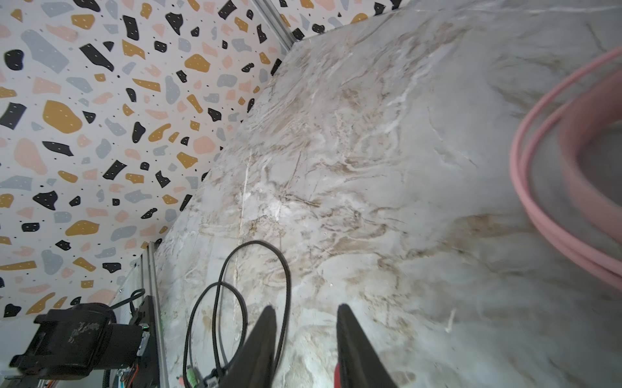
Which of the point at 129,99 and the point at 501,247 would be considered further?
the point at 129,99

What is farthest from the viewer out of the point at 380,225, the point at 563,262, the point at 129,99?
the point at 129,99

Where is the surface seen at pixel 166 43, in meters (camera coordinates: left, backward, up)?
(0.355, -0.554, 0.354)

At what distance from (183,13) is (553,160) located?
0.753m

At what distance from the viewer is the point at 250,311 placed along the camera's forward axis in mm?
294

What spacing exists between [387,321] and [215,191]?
1.527ft

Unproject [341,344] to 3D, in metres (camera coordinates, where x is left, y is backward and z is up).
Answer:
(-0.013, -0.081, -0.053)

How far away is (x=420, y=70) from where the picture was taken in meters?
0.304

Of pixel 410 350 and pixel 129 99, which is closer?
pixel 410 350

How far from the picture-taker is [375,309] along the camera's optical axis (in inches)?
7.94

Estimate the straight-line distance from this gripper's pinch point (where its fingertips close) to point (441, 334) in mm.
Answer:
137

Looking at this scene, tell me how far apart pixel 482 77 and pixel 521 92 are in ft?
0.151

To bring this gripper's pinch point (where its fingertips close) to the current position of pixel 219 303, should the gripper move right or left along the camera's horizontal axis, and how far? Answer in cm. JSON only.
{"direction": "left", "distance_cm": 13.4}

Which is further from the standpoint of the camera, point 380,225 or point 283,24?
point 283,24

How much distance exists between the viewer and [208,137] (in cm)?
67.0

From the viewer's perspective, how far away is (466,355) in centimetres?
15.3

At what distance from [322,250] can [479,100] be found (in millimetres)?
231

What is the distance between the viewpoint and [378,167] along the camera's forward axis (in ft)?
0.892

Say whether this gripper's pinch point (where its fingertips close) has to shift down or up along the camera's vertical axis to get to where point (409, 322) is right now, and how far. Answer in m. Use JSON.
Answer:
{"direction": "down", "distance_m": 0.051}

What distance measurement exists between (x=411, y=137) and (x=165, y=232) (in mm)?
719

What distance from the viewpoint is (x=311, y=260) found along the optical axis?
26.9 cm

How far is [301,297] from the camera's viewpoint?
25.6 centimetres

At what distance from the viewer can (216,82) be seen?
641 millimetres

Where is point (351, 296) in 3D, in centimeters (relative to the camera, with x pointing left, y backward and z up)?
(-4.6, -22.1, -9.9)

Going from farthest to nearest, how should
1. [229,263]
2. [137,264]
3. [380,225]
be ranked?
[137,264], [229,263], [380,225]

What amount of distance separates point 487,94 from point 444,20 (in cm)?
16.5

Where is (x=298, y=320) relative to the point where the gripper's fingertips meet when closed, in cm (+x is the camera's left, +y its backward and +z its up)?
(0.8, -15.0, -8.4)
